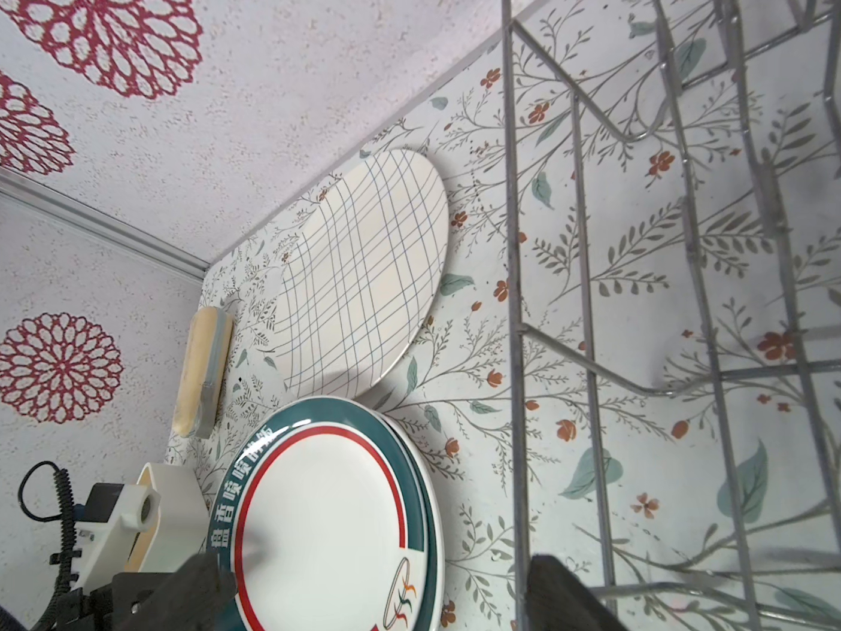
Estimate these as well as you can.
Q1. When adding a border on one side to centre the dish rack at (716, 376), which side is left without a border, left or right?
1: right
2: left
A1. 2

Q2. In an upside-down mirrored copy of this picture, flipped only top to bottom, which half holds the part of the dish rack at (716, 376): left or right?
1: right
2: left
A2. 1

